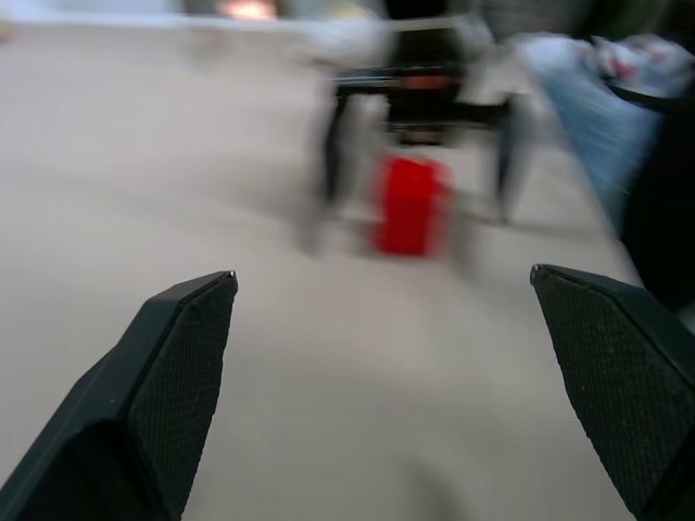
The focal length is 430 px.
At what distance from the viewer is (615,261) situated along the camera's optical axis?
0.223 meters

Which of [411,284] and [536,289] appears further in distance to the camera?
[411,284]

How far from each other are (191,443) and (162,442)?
1.0 cm

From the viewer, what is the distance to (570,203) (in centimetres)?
26.3

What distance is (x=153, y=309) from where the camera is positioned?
0.073 meters

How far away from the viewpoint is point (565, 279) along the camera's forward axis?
0.088m

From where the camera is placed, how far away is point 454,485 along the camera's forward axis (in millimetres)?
129

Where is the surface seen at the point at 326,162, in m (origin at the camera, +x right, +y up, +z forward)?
(-0.011, 0.052, 0.227)

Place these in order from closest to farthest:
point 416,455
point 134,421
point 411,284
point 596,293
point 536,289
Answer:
1. point 134,421
2. point 596,293
3. point 536,289
4. point 416,455
5. point 411,284

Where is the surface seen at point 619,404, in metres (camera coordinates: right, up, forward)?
(0.046, -0.024, 0.071)

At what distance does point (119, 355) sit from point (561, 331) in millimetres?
84

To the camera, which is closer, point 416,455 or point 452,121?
point 416,455

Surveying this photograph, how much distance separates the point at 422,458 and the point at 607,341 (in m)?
0.082

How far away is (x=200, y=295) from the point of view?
8.1cm

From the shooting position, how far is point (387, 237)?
21.8 centimetres

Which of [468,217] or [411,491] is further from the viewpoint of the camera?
[468,217]

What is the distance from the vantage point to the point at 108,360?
0.208 feet

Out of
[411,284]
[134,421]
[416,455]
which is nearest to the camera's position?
[134,421]

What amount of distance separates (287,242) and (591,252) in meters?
0.163

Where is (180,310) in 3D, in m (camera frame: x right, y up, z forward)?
(-0.029, -0.009, 0.073)

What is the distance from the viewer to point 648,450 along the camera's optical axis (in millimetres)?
64

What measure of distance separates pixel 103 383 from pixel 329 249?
0.557ft

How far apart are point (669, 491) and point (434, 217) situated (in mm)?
155
